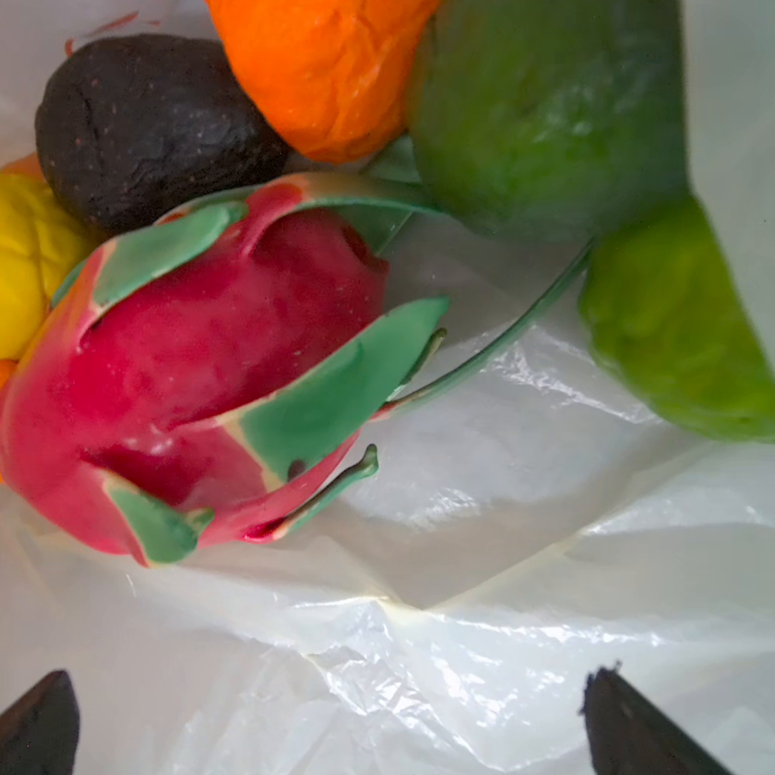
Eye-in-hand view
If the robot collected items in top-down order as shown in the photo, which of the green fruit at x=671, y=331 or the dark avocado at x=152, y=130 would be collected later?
The green fruit.
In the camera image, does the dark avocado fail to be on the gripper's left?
No.
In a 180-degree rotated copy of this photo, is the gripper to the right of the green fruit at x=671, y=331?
Yes.
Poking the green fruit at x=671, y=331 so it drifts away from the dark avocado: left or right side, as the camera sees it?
Left.
